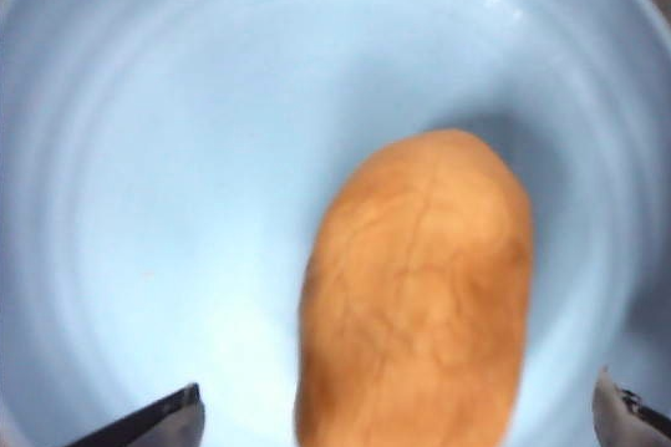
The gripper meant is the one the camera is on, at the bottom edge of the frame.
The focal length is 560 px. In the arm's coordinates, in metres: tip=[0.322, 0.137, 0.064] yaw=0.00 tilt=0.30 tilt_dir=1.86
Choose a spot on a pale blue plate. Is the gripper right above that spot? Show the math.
Pale blue plate: at (145, 181)
Where the gripper would land: (407, 425)
Gap right in the picture ≈ -0.080 m
Gap up in the picture ≈ 0.056 m
Picture right, in the arm's axes = (cos(yaw), sin(yaw)) = (cos(0.00), sin(0.00)) = (1.000, 0.000)
Picture up, in the arm's axes = (-sin(yaw), cos(yaw)) = (0.000, 1.000)
Move = gap right × picture right + gap up × picture up = -0.080 × (1.000, 0.000) + 0.056 × (0.000, 1.000) = (-0.080, 0.056) m
Target = tip + move = (0.322, 0.137) + (-0.080, 0.056) = (0.242, 0.193) m
Length of the move = √((-0.080)² + 0.056²) = 0.098 m
Lined up (within 0.02 m)? 0.098 ≥ 0.02, so no
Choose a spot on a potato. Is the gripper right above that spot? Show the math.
Potato: at (418, 318)
Where the gripper would land: (407, 425)
Gap right in the picture ≈ 0.002 m
Gap up in the picture ≈ 0.025 m
Picture right, in the arm's axes = (cos(yaw), sin(yaw)) = (cos(0.00), sin(0.00)) = (1.000, 0.000)
Picture up, in the arm's axes = (-sin(yaw), cos(yaw)) = (0.000, 1.000)
Move = gap right × picture right + gap up × picture up = 0.002 × (1.000, 0.000) + 0.025 × (0.000, 1.000) = (0.002, 0.025) m
Target = tip + move = (0.322, 0.137) + (0.002, 0.025) = (0.324, 0.162) m
Length of the move = √(0.002² + 0.025²) = 0.025 m
Lined up (within 0.02 m)? 0.025 ≥ 0.02, so no
